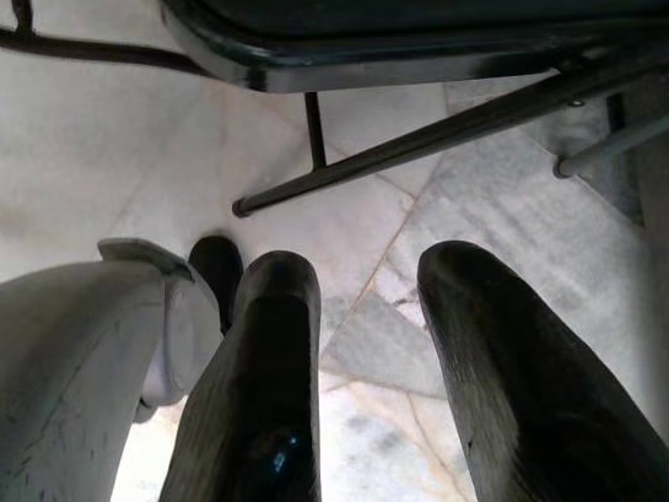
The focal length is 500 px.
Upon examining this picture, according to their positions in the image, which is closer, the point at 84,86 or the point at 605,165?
the point at 84,86

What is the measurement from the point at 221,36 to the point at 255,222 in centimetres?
43.3

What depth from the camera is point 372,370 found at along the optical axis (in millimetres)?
649

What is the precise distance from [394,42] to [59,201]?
1.780 ft

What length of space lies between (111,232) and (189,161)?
0.439ft

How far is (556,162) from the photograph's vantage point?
0.68 m

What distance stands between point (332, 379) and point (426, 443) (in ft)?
0.49

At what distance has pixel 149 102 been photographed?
0.62m

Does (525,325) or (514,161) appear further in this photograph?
(514,161)

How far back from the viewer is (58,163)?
60.9 cm

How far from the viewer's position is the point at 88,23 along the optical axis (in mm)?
587

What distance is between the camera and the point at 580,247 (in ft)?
2.22

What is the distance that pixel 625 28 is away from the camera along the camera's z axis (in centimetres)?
23.5

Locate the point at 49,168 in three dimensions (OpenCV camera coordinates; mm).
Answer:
(-358, -103, 608)

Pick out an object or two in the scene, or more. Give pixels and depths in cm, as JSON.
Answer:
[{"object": "tiled floor", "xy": [47, 167], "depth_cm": 60.7}]

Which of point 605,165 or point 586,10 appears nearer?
point 586,10

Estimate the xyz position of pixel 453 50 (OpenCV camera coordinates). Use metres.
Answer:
(0.053, -0.090, 0.223)

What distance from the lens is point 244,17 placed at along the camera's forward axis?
0.21 m
